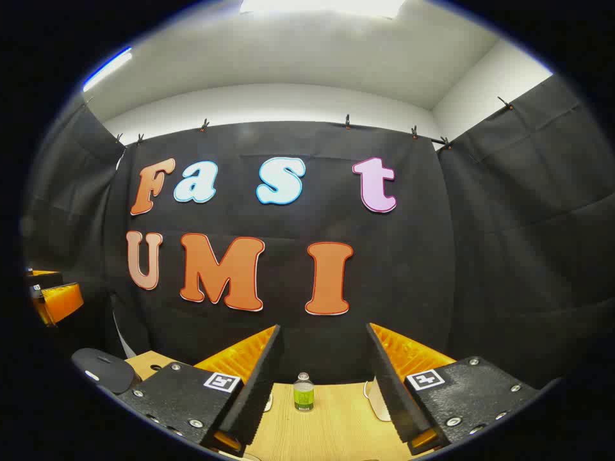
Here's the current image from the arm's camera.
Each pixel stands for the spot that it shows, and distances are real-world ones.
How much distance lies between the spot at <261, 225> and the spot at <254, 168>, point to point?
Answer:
28.8 centimeters
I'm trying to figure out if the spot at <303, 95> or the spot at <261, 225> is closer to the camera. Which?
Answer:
the spot at <261, 225>
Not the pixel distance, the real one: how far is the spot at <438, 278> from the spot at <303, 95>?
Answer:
194.7 centimeters
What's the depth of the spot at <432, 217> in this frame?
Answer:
82.9 centimeters
